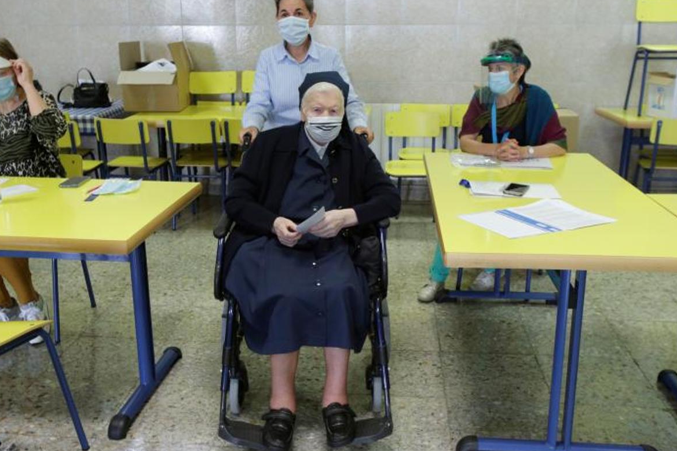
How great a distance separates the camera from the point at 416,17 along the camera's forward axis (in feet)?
16.9

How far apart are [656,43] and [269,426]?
4.46 metres

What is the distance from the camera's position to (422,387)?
260cm

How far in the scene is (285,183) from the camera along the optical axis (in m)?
2.41

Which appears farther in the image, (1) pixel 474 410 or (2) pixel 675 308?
(2) pixel 675 308

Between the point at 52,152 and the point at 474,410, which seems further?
the point at 52,152

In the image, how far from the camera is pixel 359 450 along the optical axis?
87.2 inches

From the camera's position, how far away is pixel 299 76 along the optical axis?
341 cm

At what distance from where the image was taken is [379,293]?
224 centimetres

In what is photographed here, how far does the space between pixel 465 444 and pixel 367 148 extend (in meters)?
1.10

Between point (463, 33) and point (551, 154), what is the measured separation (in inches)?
92.7

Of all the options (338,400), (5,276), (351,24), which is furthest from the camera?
(351,24)

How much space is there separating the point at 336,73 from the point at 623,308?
1943 millimetres

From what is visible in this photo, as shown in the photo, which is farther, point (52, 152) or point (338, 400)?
point (52, 152)

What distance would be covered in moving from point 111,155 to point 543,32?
3693 mm

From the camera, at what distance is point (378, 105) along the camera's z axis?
532cm

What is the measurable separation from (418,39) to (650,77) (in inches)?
68.4

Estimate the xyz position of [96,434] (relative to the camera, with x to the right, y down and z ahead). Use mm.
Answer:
(-844, 729, 2302)

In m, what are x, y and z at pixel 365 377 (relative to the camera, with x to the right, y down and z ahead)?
(0.11, 0.60, 2.63)

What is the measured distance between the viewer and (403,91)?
5326 mm

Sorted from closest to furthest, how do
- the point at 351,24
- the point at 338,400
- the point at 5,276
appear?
the point at 338,400, the point at 5,276, the point at 351,24

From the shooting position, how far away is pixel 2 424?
2.35m

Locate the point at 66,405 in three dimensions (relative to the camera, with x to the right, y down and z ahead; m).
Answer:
(-1.02, 0.67, 2.47)
